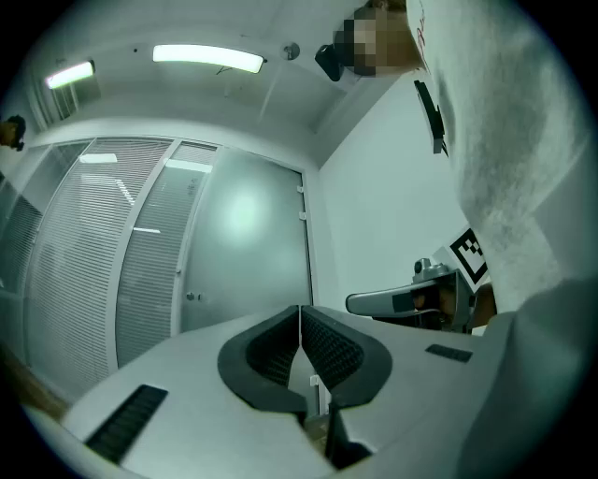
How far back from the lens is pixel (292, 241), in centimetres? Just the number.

113.7

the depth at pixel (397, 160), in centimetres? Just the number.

82.0

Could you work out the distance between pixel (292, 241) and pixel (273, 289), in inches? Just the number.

16.0

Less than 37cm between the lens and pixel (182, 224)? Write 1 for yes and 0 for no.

0

